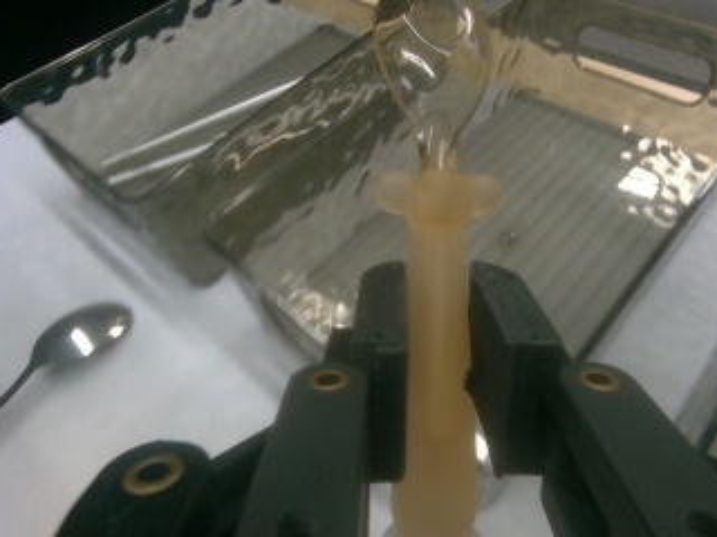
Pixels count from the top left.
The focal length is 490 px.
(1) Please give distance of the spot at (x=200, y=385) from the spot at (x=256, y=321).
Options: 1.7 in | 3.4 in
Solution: 1.7 in
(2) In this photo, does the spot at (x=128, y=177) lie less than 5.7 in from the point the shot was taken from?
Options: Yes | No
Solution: No
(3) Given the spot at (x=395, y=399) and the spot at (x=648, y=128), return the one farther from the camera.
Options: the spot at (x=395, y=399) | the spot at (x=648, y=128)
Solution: the spot at (x=648, y=128)
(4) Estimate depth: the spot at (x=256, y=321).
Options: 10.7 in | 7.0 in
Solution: 10.7 in
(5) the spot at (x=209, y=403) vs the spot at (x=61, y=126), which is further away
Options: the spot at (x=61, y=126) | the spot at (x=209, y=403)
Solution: the spot at (x=61, y=126)
